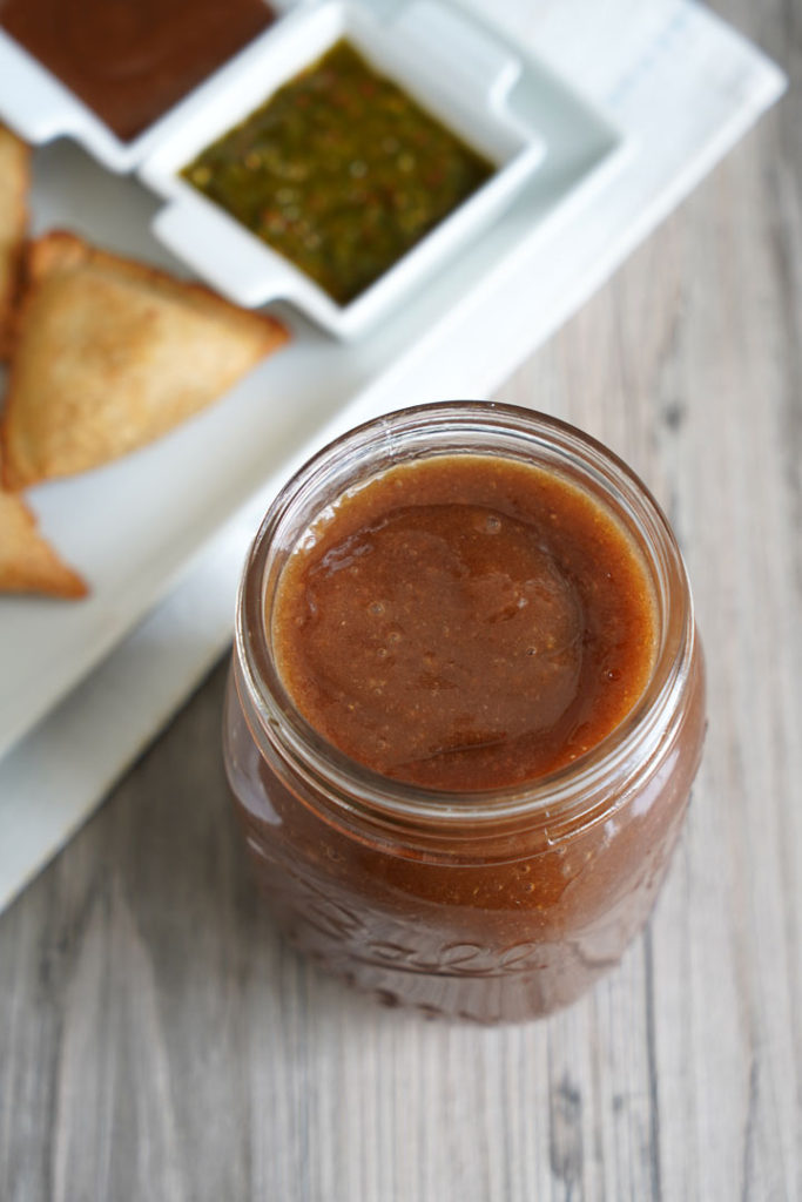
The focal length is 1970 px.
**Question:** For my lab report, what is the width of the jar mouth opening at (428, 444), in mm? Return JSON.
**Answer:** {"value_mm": 71}

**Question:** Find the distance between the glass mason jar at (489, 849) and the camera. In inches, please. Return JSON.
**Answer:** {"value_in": 12.0}

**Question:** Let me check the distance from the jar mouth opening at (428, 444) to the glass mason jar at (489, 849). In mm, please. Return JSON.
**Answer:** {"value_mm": 70}

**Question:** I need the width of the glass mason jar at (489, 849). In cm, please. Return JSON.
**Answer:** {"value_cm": 7.6}

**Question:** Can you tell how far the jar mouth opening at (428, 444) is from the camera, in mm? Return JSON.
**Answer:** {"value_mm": 329}

